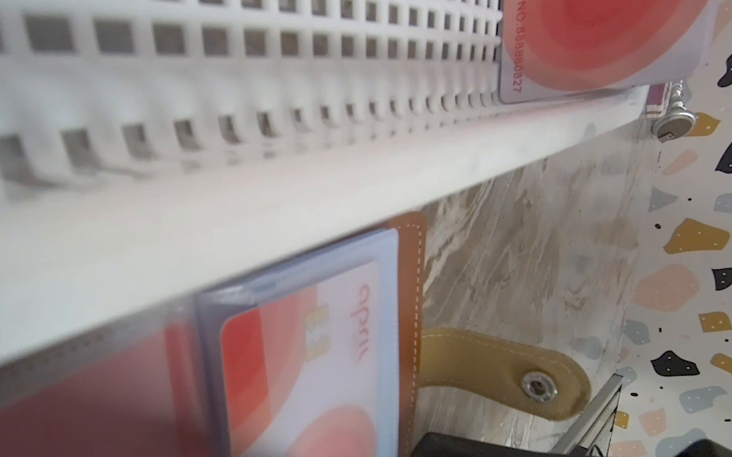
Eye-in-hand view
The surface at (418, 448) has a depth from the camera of 5.5 inches.
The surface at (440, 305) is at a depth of 6.7 inches.
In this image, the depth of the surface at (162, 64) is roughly 2.7 inches.
